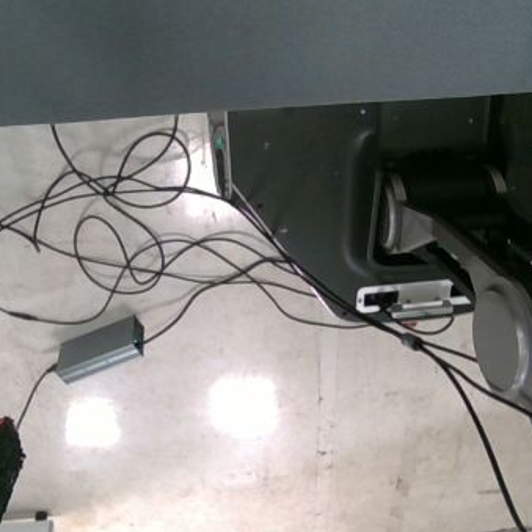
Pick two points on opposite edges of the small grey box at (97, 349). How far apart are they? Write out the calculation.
True size ≈ 22.0 cm
Edges: (57, 365), (143, 333)
Size in pixels = √((143 − 57)² + (365 − 333)²) = 92 px
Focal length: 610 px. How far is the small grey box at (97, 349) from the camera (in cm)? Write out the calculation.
Distance from the camera = focal length × true size / size in pixels = 610 × 22.0 / 92 = 145.9 cm
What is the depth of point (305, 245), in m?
0.97
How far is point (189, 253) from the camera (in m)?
1.34
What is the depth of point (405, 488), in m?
2.05
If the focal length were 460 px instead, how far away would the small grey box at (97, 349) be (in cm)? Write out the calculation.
Distance from the camera = focal length × true size / size in pixels = 460 × 22.0 / 92 = 110.0 cm
